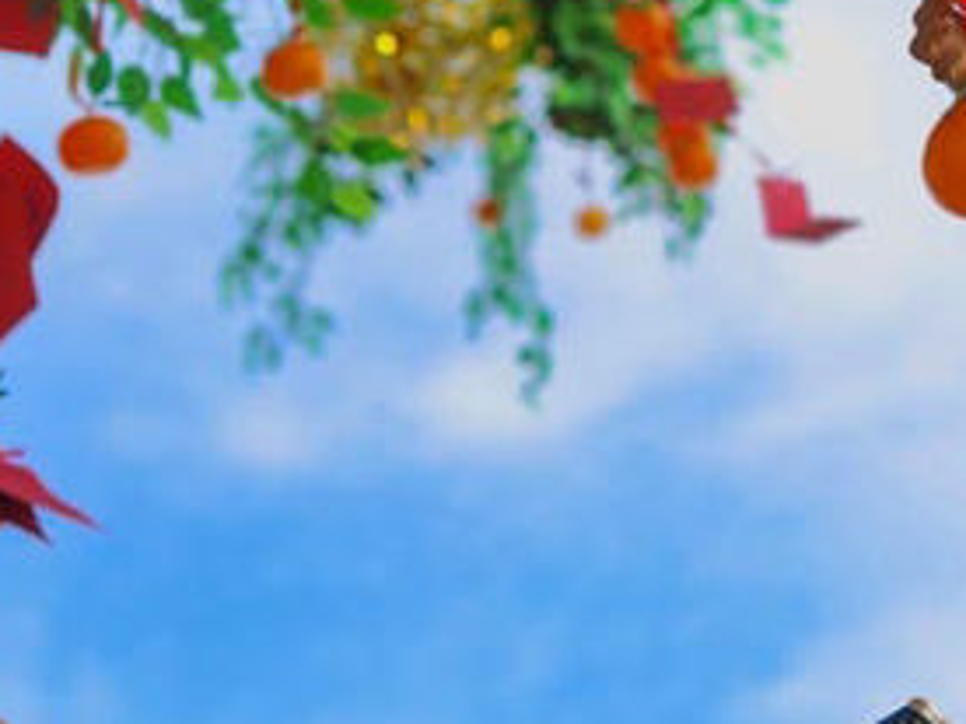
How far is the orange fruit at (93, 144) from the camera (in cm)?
274.4
